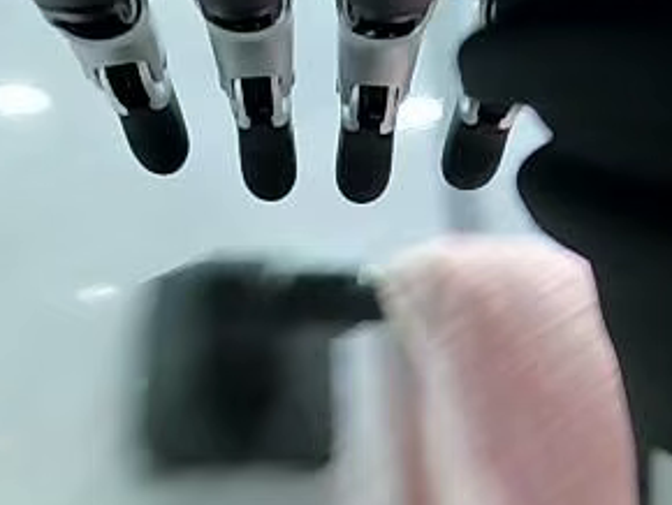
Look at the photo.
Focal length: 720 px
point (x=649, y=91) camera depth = 5 cm
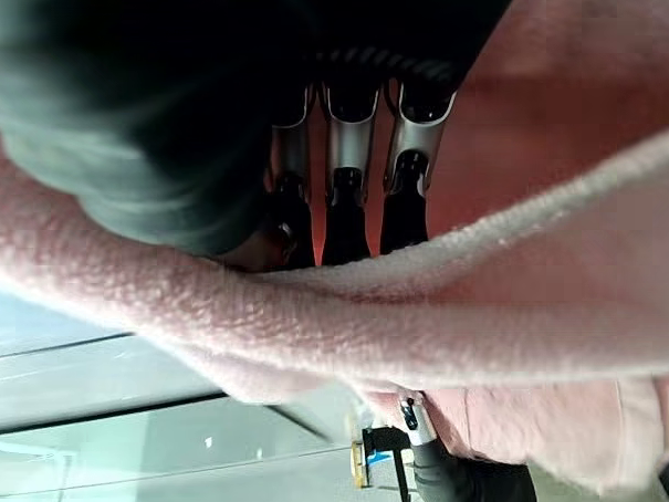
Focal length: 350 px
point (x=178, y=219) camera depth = 6 cm
